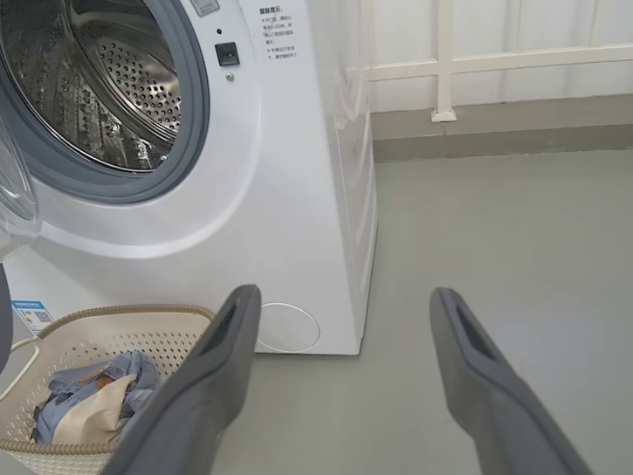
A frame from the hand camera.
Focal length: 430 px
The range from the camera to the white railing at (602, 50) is 1103 mm.
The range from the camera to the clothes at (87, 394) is 598 mm.
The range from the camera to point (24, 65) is 606 mm.
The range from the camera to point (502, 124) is 1220 mm.
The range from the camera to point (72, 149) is 610 mm.
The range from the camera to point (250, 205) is 527 mm.
